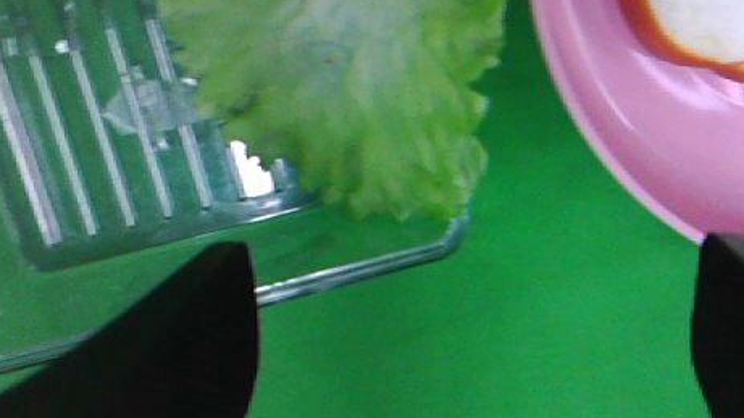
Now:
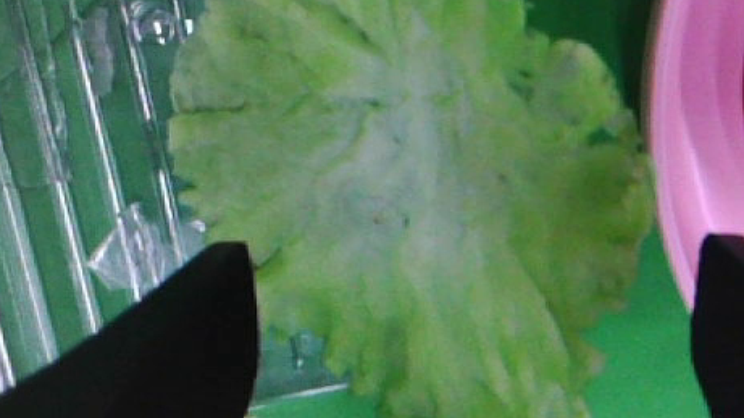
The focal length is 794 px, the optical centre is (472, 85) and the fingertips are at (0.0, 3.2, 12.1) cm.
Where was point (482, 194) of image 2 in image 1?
[399, 12]
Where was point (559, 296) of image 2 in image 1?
[455, 66]
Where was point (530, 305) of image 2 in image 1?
[438, 82]
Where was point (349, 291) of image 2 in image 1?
[313, 122]
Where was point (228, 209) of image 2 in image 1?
[212, 64]
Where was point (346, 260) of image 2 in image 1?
[308, 97]
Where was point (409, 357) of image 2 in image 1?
[363, 167]
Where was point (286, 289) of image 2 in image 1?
[264, 127]
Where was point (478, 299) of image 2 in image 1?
[405, 95]
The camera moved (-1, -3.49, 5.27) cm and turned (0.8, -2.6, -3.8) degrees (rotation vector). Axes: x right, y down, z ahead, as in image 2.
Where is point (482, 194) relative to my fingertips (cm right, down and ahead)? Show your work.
Same point in image 1: (399, 12)
Lens distortion: small
Without the rotation = (399, 12) rotated by (-0.8, 2.6, 3.8) degrees = (440, 20)
Shift in y = 20 - 194 = -174 px
Pixels from centre = 20 - 85 = -65 px
Depth = (focal length × move down - pixels from centre × move ahead) / shift = (794 × (-3.49) - (-65) × 5.27) / (-174) = (-2771.06 - (-342.55)) / (-174) = -2428.51 / (-174) = 14.0 cm
Right of the camera = (x - centre x) × depth / focal length = (482 - 472) × 14.0 / 794 = 0.2 cm
Down from the camera = (y - centre y) × depth / focal length = (194 - 85) × 14.0 / 794 = 1.9 cm
Offset = (right, down, depth) - fingertips = (0.2, 1.9, 14.0) - (0.0, 3.2, 12.1) = (0.2, -1.3, 1.9) cm
Would the fingertips close on that exact spot? no
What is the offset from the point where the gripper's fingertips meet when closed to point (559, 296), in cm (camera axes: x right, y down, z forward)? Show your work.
Same point in image 1: (455, 66)
Lens distortion: small
Without the rotation = (455, 66) rotated by (-0.8, 2.6, 3.8) degrees = (492, 77)
Shift in y = 77 - 296 = -219 px
Pixels from centre = 77 - 85 = -8 px
Depth = (focal length × move down - pixels from centre × move ahead) / shift = (794 × (-3.49) - (-8) × 5.27) / (-219) = (-2771.06 - (-42.16)) / (-219) = -2728.9 / (-219) = 12.5 cm
Right of the camera = (x - centre x) × depth / focal length = (559 - 472) × 12.5 / 794 = 1.4 cm
Down from the camera = (y - centre y) × depth / focal length = (296 - 85) × 12.5 / 794 = 3.3 cm
Offset = (right, down, depth) - fingertips = (1.4, 3.3, 12.5) - (0.0, 3.2, 12.1) = (1.4, 0.1, 0.4) cm
Would the fingertips close on that exact spot? yes
